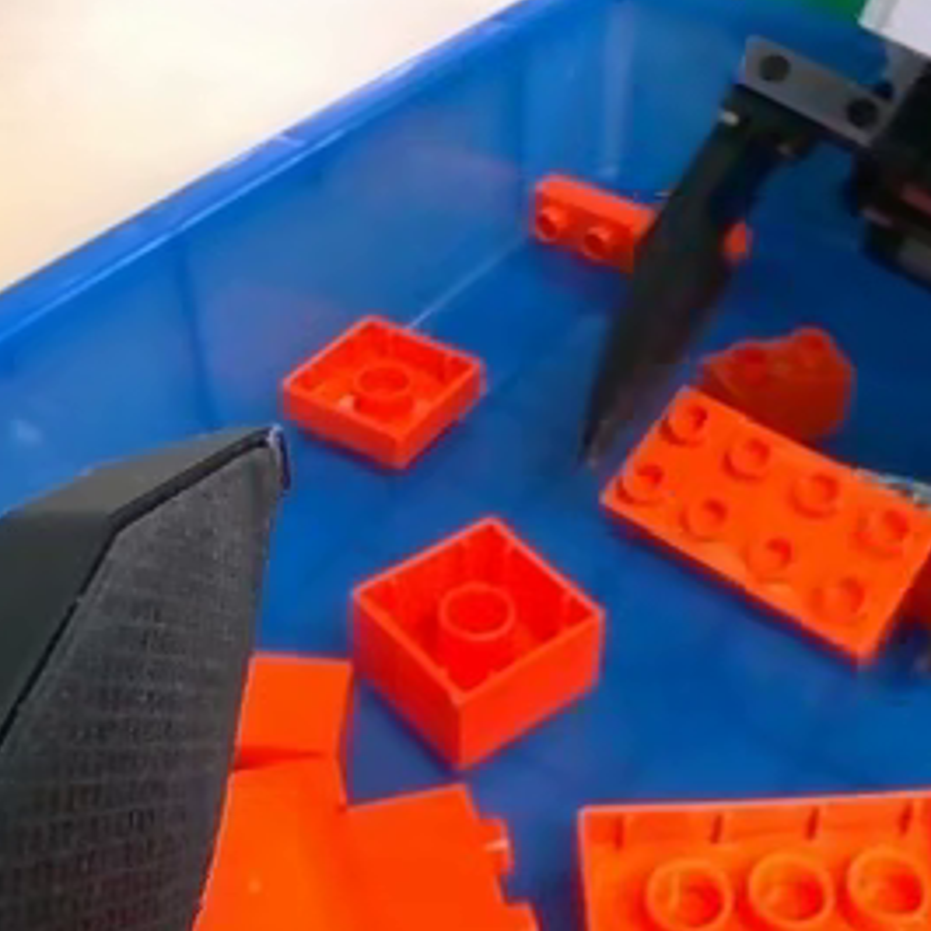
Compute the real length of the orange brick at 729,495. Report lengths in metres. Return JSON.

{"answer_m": 0.058}

